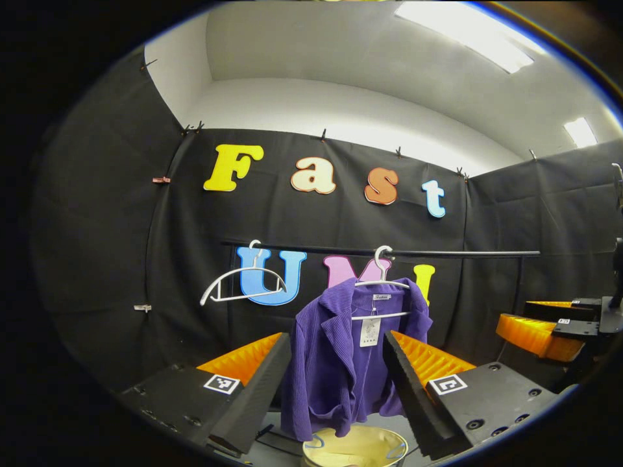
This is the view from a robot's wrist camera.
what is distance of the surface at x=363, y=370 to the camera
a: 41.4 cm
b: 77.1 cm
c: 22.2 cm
a
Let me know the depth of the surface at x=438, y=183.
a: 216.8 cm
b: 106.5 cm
b
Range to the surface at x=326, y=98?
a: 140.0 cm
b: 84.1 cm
a
